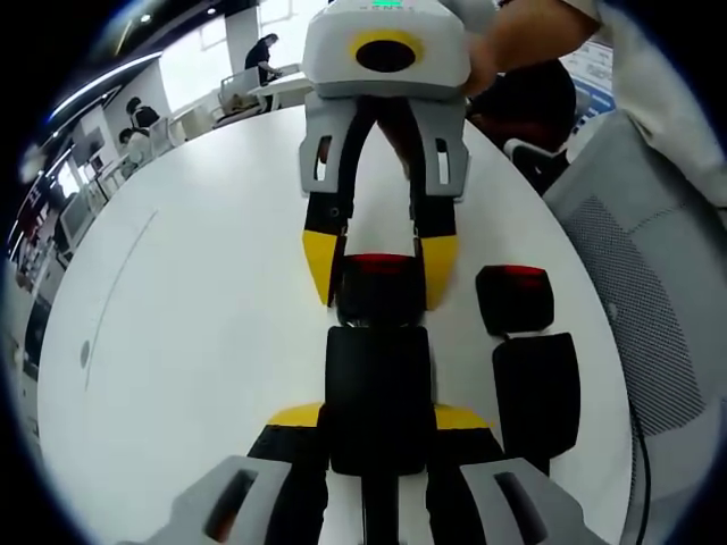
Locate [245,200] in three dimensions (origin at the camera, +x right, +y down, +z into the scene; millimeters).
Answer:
(-144, -100, 230)

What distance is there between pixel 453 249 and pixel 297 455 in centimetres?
12.7

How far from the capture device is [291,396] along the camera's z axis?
0.127m

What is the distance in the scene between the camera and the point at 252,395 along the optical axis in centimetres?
12.5

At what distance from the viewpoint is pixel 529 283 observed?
13.2cm

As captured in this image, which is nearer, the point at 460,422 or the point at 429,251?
the point at 460,422

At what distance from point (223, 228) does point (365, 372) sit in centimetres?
20.9

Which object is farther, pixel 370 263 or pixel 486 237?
pixel 486 237

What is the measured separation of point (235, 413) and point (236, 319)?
6.7 centimetres

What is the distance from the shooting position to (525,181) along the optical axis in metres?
0.260

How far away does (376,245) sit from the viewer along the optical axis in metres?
0.188

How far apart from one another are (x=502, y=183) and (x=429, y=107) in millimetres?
197

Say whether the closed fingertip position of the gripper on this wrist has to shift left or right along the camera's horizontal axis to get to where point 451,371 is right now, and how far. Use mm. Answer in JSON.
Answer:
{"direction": "right", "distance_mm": 43}

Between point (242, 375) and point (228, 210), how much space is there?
0.608 ft

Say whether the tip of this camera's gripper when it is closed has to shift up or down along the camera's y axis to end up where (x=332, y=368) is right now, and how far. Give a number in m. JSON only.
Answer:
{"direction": "up", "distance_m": 0.023}

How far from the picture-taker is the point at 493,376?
0.132 m

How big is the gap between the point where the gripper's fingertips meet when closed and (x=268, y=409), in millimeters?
68

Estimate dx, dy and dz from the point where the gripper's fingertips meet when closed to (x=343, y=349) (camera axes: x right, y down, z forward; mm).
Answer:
(-18, -31, -9)

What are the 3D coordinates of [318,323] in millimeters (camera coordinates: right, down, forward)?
(-36, 22, 153)

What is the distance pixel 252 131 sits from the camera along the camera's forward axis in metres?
0.383

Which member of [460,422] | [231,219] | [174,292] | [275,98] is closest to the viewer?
[460,422]

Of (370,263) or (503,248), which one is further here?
(503,248)

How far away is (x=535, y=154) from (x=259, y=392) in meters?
0.791

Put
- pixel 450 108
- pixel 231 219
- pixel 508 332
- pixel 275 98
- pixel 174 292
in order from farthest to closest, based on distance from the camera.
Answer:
pixel 275 98 → pixel 231 219 → pixel 174 292 → pixel 508 332 → pixel 450 108

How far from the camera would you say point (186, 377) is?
127 millimetres

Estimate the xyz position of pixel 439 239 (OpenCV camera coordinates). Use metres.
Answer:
(0.037, -0.029, 0.131)

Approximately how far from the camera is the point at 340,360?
0.342ft
